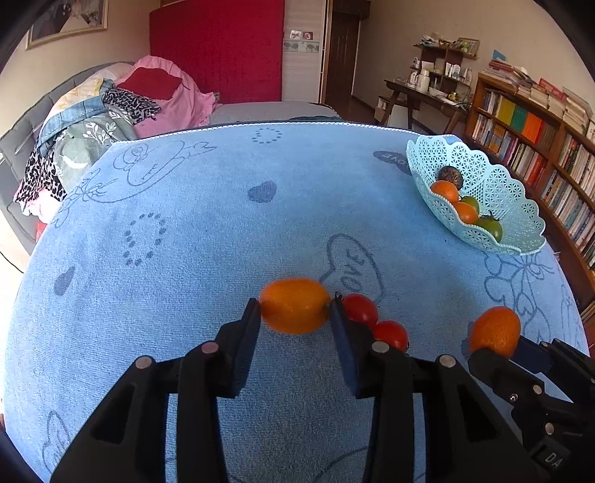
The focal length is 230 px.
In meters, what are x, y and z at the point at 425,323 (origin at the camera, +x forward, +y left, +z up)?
(0.150, -0.102, -0.061)

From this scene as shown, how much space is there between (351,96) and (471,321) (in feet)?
17.96

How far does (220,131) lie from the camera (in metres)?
0.36

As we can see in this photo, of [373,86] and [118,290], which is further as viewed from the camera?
[373,86]

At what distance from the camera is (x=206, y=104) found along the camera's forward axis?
1.59 metres

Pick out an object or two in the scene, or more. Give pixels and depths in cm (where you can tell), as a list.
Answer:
- blue towel [186,260]: 17.2 cm
- bookshelf [528,149]

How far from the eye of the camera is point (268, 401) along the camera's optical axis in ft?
0.37

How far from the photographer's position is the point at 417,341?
141 mm

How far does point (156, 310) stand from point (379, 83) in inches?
167.32

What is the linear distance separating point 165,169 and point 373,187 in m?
0.27

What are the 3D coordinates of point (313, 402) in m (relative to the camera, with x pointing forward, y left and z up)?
(0.115, -0.011, -0.095)

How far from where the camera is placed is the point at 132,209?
20.9cm

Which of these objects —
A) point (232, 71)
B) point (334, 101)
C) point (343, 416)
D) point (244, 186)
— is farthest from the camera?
point (334, 101)

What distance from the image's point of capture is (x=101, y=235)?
0.18m

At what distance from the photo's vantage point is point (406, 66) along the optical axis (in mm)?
2094

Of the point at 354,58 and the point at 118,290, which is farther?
the point at 354,58

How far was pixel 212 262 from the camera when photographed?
0.17 meters

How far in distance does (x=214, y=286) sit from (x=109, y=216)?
0.17 m
